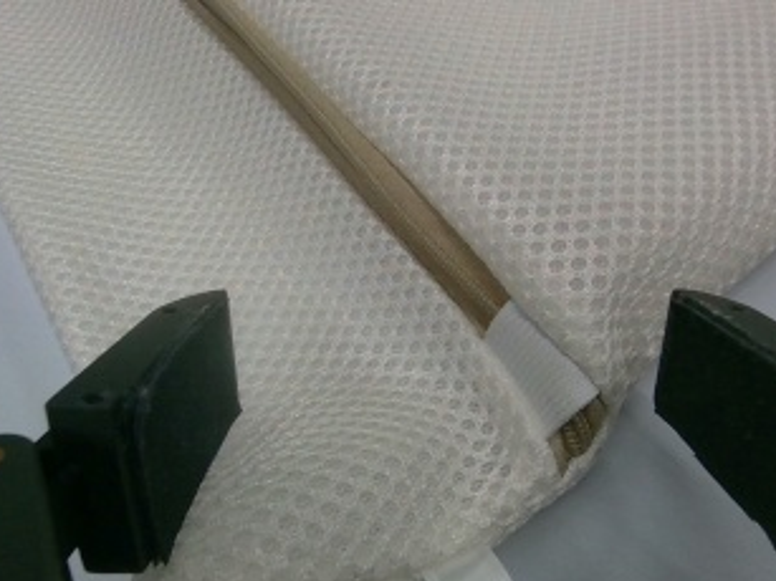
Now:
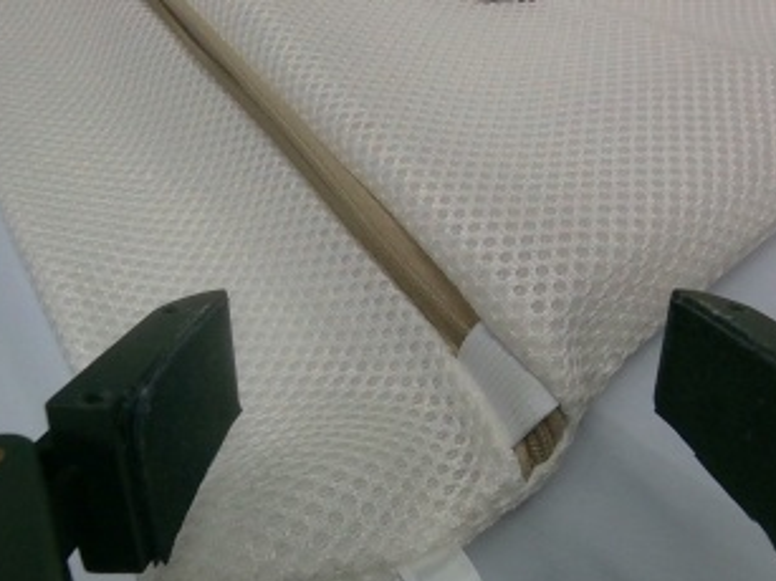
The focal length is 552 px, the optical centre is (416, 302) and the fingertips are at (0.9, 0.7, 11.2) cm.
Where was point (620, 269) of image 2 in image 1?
[667, 242]
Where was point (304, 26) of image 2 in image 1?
out of view
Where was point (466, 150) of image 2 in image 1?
[493, 111]
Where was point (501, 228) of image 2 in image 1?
[534, 197]
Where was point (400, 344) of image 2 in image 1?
[421, 324]
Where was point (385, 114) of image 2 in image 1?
[403, 72]
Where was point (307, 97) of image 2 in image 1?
[317, 54]
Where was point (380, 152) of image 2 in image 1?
[398, 114]
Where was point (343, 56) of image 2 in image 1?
[357, 10]
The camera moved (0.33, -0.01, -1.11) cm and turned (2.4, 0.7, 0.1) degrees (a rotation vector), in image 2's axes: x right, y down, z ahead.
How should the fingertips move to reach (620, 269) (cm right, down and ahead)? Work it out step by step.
Match in image 1: (667, 242)
Lens distortion: small
Without the rotation = (667, 242) rotated by (-2.4, -0.7, -0.1) degrees = (658, 265)
Parallax in x = 658 - 620 = 38 px
Pixels from centre = 658 - 416 = 242 px
Depth = (focal length * move right - pixels from centre * move ahead) / parallax = (552 * 0.33 - 242 * (-1.11)) / 38 = (182.16 - (-268.62)) / 38 = 450.78 / 38 = 11.9 cm
Right of the camera = (x - centre x) * depth / focal length = (620 - 416) * 11.9 / 552 = 4.4 cm
Down from the camera = (y - centre y) * depth / focal length = (269 - 302) * 11.9 / 552 = -0.7 cm
From the fingertips = (right, down, depth) - fingertips = (4.4, -0.7, 11.9) - (0.9, 0.7, 11.2) = (3.5, -1.4, 0.7) cm
Between the fingers? maybe
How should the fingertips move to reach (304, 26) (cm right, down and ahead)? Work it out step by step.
Match in image 1: out of view, so can't triangulate
Estimated depth ≈ 17.5 cm
Right of the camera = (x - centre x) * depth / focal length = (304 - 416) * 17.5 / 552 = -3.6 cm
Down from the camera = (y - centre y) * depth / focal length = (26 - 302) * 17.5 / 552 = -8.8 cm
From the fingertips = (right, down, depth) - fingertips = (-3.6, -8.8, 17.5) - (0.9, 0.7, 11.2) = (-4.5, -9.5, 6.3) cm
Between the fingers? no
